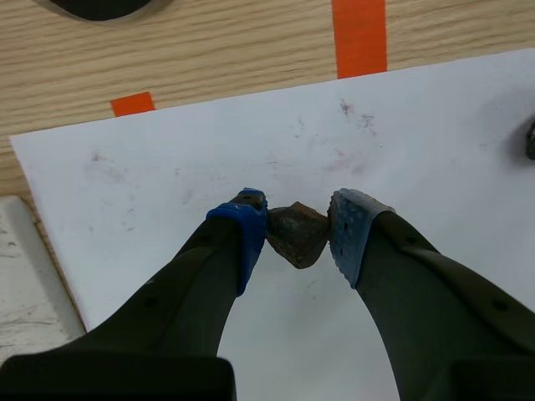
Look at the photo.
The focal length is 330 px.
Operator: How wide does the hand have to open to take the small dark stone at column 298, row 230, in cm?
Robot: About 2.7 centimetres across.
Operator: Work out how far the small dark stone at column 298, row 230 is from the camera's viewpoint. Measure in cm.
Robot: Maybe 13.4 centimetres.
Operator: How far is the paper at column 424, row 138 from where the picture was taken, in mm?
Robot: I'd say 141 millimetres.
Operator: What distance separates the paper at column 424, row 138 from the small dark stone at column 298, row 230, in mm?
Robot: That's roughly 68 millimetres.
